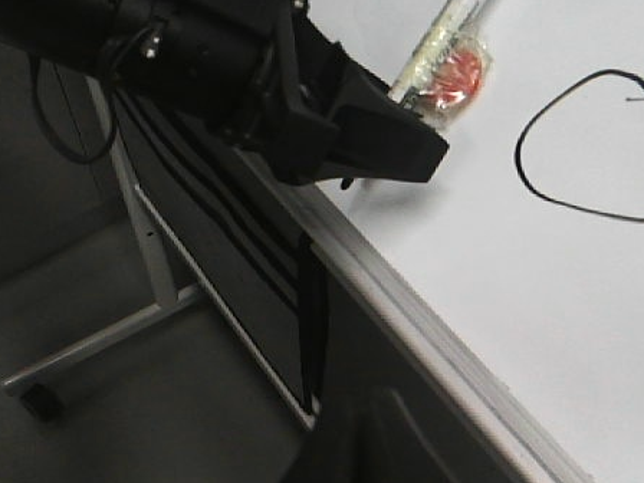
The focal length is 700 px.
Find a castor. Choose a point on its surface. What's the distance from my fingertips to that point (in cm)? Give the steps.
Where the fingertips would meet: at (367, 446), depth ~ 11.7 cm
Castor: at (43, 393), depth ~ 119.5 cm
Forward = object depth - fingertip depth = 119.5 - 11.7 = 107.8 cm
Right of the fingertips ~ -53.9 cm
Down from the fingertips ~ 20.0 cm
Total distance = sqrt(forward**2 + right**2 + down**2) = sqrt(107.8**2 + (-53.9)**2 + 20.0**2) = 122.2 cm
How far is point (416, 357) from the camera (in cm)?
31.8
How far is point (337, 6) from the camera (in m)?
0.386
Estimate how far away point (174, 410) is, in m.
1.214
